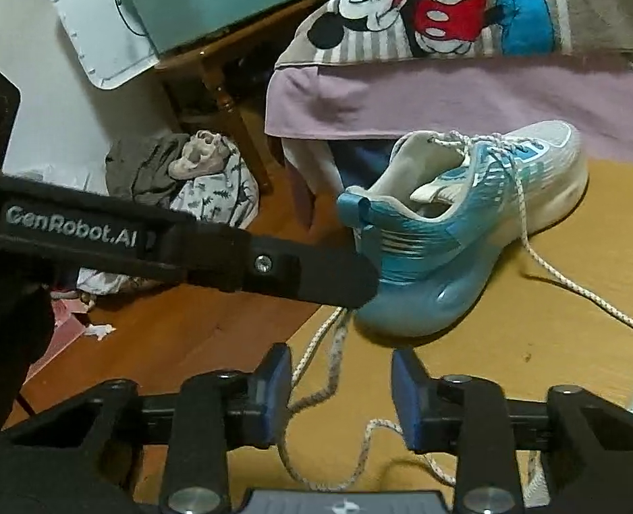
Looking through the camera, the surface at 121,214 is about 12 cm away.
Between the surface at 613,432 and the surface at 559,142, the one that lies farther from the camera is the surface at 559,142.
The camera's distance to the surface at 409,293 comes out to 34 cm.
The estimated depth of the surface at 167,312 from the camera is 110 cm.
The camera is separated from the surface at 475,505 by 5 cm.
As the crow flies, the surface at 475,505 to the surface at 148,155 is 132 cm.
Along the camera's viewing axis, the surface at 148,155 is 125 cm out.
